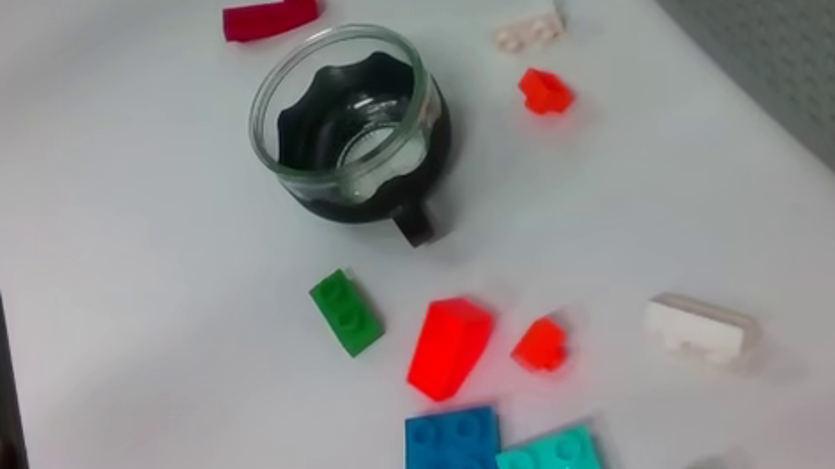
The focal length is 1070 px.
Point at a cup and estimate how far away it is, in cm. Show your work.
Location: (351, 119)
Endpoints: (257, 93), (448, 151)
Apparent size = √((448 - 257)² + (151 - 93)²) = 200 px
True size ≈ 8.4 cm
Depth = focal length · true size / apparent size = 1070 · 8.4 / 200 = 44.9 cm
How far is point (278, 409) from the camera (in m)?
0.408
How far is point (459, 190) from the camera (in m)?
0.434
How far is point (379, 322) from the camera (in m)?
0.412
